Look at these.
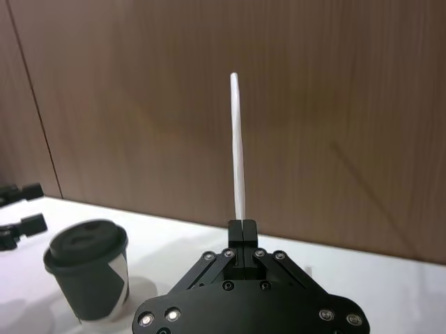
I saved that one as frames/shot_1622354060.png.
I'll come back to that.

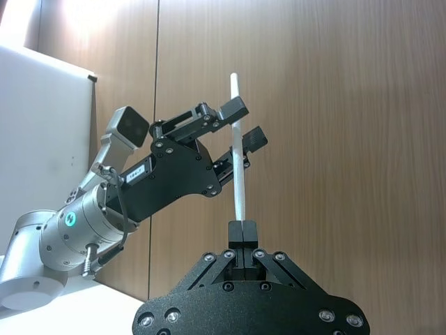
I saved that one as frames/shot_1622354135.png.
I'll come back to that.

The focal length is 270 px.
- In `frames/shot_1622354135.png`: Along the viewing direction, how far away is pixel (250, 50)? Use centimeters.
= 54.0
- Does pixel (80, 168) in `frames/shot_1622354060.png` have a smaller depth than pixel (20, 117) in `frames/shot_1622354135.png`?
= Yes
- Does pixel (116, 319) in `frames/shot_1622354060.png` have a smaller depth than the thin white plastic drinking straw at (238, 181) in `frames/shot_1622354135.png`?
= No
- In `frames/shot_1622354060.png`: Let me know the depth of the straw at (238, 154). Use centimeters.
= 19.5
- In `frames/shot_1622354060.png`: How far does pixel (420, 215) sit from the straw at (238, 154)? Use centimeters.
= 33.2
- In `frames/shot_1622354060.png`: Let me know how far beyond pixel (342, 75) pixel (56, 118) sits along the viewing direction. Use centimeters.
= 23.1
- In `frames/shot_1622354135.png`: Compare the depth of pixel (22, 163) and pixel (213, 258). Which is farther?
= pixel (22, 163)
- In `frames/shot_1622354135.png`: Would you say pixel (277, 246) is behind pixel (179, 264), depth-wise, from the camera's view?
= No
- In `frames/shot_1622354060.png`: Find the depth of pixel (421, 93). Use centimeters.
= 32.4
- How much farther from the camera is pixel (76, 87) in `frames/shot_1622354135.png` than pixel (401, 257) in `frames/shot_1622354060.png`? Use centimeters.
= 44.4
